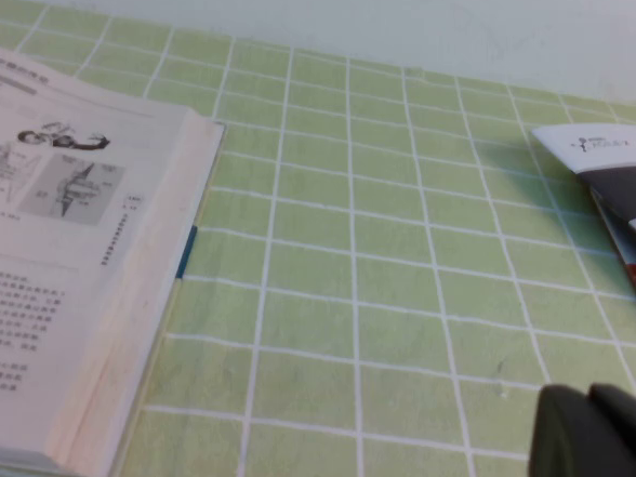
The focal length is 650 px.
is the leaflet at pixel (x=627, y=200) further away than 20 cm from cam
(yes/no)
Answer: Yes
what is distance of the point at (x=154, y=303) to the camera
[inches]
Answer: Approx. 12.8 in
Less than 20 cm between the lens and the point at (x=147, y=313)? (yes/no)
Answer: No
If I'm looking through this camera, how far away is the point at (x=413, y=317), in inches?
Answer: Approx. 14.4 in
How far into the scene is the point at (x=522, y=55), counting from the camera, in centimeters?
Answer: Approx. 60.0 cm
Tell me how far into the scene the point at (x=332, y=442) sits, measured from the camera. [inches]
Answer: Approx. 11.6 in
